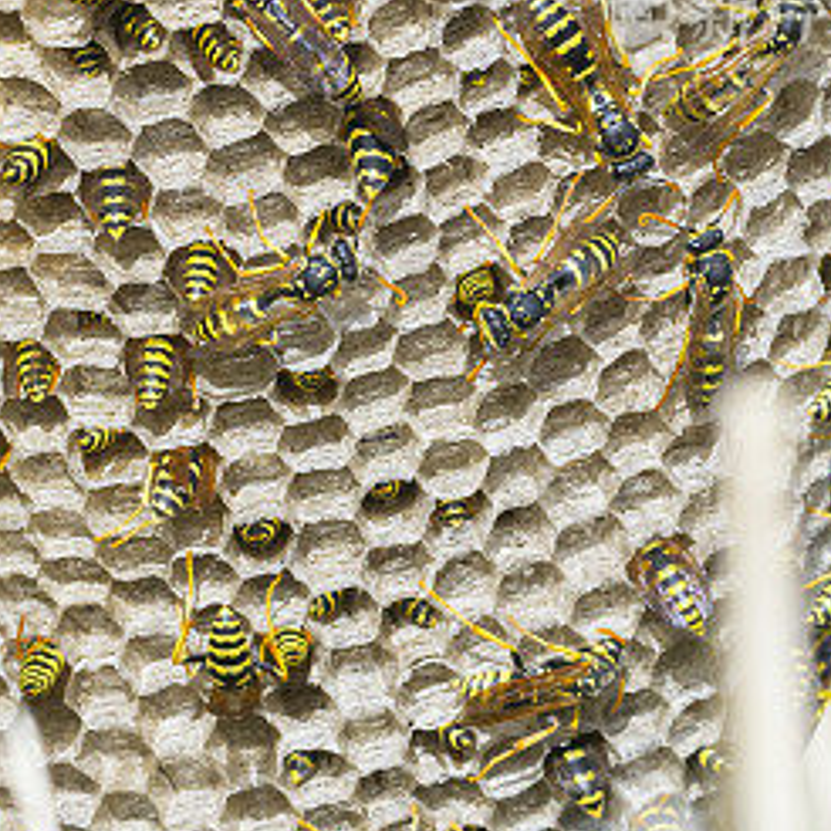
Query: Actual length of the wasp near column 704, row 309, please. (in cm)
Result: 1.5 centimetres
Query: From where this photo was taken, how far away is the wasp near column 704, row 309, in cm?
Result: 24.6 centimetres
